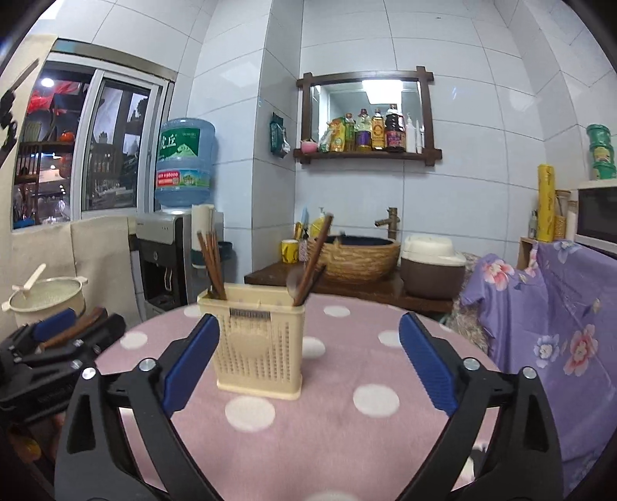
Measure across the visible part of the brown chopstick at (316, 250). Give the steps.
Real size: about 12.6 cm
Endpoints: (297, 305), (329, 213)
Size in the image = sqrt((329 - 297)^2 + (305 - 213)^2) = 97 px
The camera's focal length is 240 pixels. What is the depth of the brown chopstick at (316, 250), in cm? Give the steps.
Depth = focal length * real size / size in the image = 240 * 12.6 / 97 = 31.2 cm
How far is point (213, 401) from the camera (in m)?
0.274
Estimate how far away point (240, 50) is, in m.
0.869
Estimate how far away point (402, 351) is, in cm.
42.2
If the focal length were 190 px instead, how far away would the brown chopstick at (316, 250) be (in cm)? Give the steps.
Depth = focal length * real size / size in the image = 190 * 12.6 / 97 = 24.7 cm
